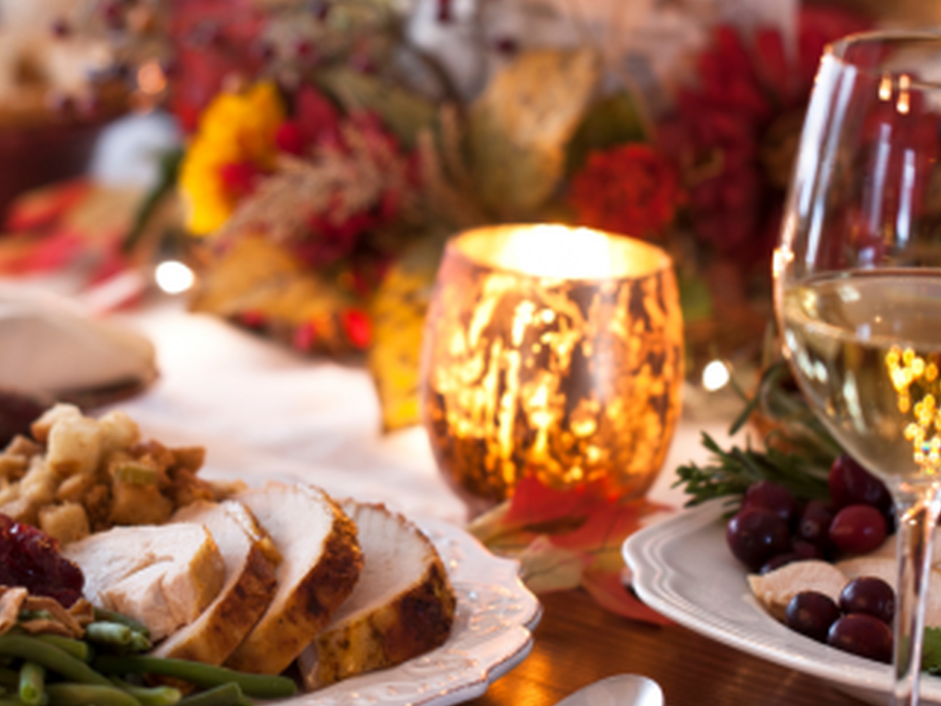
* **the mercury glass candle holder at (x=551, y=363) distance from viewpoint:** 87.3 cm
* **the autumn floral arrangement depth (from camera):** 110.3 cm
* **measured depth of point (x=754, y=486):** 83.5 cm
* **straight-line distance the autumn floral arrangement at (x=419, y=160) to the mercury glass candle holder at (x=551, y=363):** 24.8 cm
* **lens-to-point (x=792, y=77) distance:** 111.4 cm
